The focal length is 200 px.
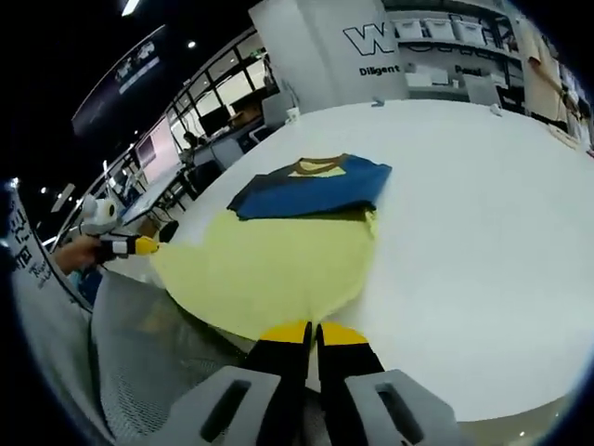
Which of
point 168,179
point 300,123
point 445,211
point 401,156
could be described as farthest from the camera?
point 300,123

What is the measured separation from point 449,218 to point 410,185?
0.10m

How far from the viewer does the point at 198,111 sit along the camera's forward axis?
379.3 centimetres

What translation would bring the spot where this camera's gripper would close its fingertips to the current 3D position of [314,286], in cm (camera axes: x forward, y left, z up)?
(8.4, 0.5, -0.4)

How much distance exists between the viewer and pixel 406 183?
0.31 meters

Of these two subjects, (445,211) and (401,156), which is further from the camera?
(401,156)

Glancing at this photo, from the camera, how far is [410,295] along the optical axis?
184 mm

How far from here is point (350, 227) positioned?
0.920ft

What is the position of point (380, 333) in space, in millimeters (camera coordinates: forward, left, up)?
(169, -72, -100)

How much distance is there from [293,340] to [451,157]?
0.45 meters

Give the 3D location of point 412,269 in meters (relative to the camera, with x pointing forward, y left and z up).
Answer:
(0.203, -0.121, -0.043)

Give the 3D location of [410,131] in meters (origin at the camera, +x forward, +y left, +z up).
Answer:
(0.465, -0.301, 0.296)

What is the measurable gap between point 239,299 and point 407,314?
0.18m

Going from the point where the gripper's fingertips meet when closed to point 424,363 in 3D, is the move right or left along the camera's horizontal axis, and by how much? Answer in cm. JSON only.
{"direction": "right", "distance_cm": 9.7}

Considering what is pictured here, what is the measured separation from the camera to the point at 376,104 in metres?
0.78

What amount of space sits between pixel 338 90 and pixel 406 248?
2748mm

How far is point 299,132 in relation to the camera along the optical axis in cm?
78.6

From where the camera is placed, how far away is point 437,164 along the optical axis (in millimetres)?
319

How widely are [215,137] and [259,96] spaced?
1463 millimetres

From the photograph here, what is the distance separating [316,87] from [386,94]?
0.93 m

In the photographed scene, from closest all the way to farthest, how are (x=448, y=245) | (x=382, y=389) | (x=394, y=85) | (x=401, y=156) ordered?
(x=382, y=389) → (x=448, y=245) → (x=401, y=156) → (x=394, y=85)

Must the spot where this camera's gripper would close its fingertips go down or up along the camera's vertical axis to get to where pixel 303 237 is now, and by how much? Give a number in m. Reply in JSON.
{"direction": "up", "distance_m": 0.048}

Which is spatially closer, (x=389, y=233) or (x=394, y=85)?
(x=389, y=233)

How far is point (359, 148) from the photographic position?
0.47m

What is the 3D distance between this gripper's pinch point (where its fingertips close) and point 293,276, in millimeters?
104

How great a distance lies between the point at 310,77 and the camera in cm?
197.4

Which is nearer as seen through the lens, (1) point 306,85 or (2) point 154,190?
(2) point 154,190
